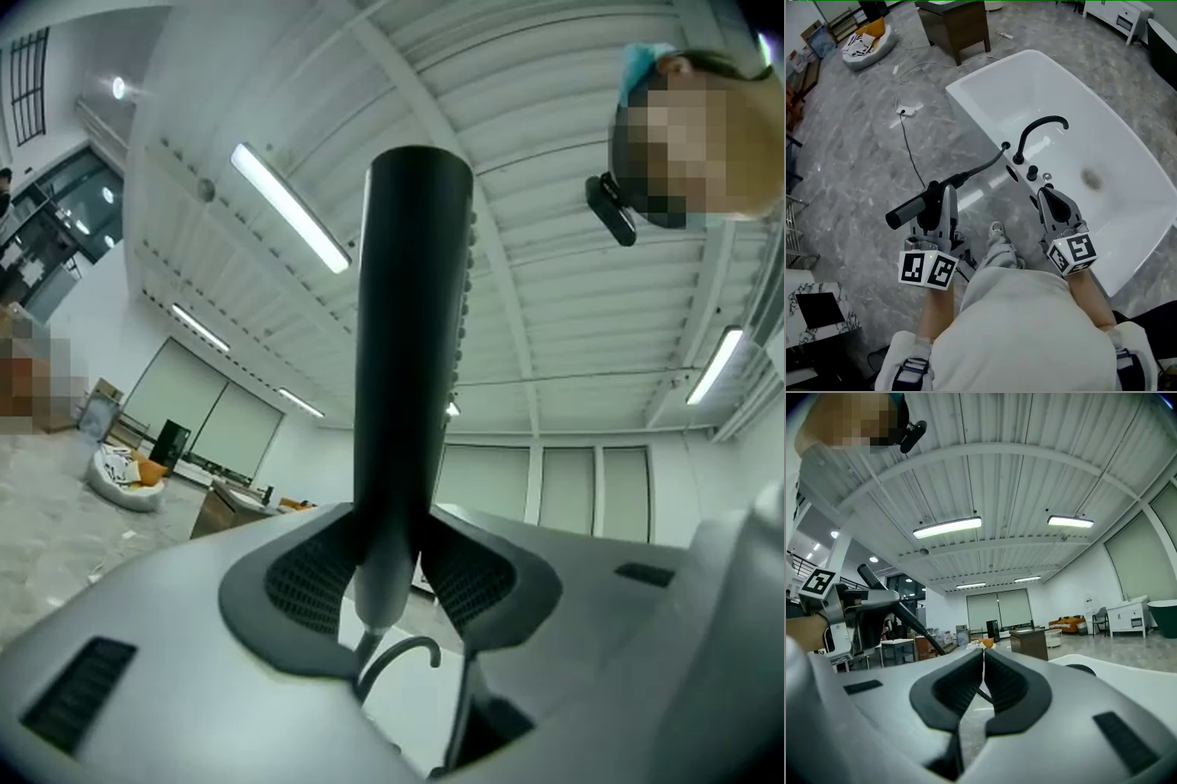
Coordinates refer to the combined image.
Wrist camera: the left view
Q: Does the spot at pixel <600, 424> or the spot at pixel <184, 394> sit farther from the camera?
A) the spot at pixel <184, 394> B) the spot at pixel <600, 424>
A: A
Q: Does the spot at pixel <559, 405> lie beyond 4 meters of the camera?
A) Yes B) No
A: B
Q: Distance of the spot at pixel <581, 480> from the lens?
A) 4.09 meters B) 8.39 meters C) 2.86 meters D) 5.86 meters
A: C
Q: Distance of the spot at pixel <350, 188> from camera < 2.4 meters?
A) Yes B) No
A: A
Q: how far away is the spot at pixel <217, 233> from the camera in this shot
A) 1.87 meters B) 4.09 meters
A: A
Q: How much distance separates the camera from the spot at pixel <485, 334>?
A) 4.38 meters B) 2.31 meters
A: B
